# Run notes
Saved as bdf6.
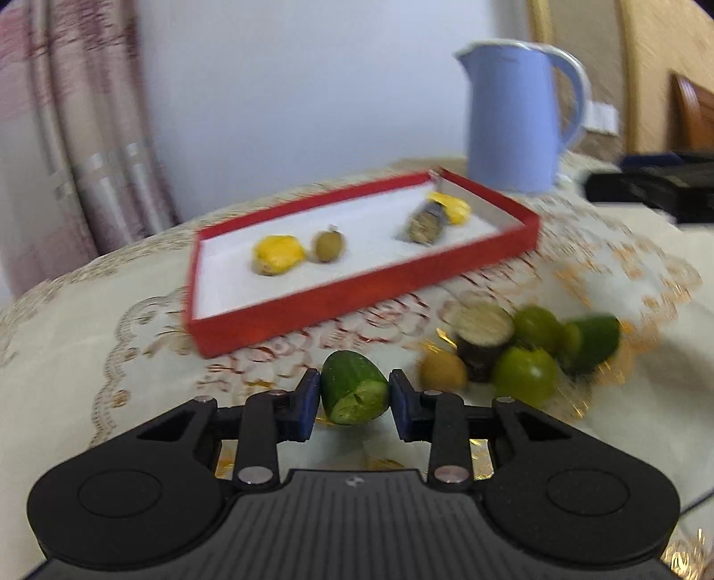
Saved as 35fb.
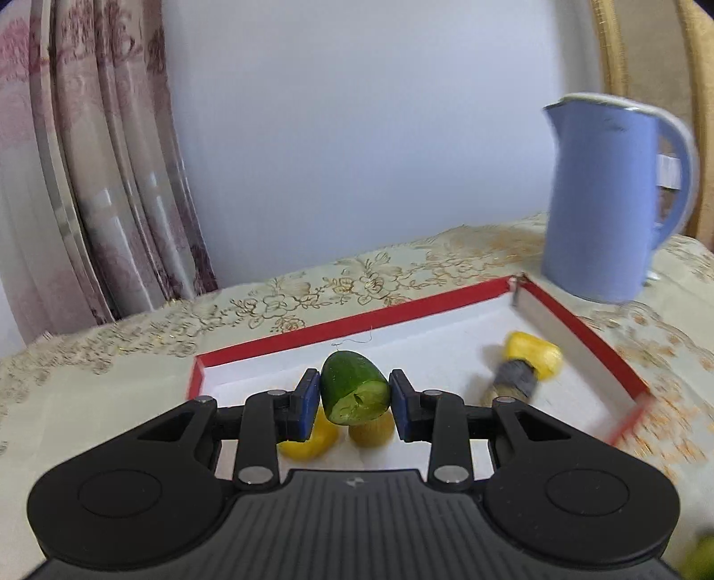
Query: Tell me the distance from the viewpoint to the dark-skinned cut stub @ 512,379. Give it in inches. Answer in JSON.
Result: {"value_in": 7.8}
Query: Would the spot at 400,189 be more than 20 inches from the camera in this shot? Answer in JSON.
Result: {"value": true}
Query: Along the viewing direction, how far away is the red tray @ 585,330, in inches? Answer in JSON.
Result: {"value_in": 8.9}
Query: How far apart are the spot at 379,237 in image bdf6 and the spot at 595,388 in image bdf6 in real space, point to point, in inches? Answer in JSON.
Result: {"value_in": 9.7}
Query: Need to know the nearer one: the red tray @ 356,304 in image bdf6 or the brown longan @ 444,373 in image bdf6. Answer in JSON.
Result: {"value": "brown longan"}
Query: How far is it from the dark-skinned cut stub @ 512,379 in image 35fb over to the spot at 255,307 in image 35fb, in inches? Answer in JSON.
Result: {"value_in": 11.4}
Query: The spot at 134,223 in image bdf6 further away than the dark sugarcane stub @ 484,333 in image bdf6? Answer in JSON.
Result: {"value": true}
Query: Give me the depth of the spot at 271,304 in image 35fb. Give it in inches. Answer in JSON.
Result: {"value_in": 15.0}
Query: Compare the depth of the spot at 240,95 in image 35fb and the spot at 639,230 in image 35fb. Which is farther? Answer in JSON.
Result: {"value": "spot at 240,95 in image 35fb"}
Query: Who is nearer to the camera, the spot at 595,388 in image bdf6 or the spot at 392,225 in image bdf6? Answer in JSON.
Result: {"value": "spot at 595,388 in image bdf6"}
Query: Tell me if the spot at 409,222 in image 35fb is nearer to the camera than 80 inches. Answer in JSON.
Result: {"value": true}
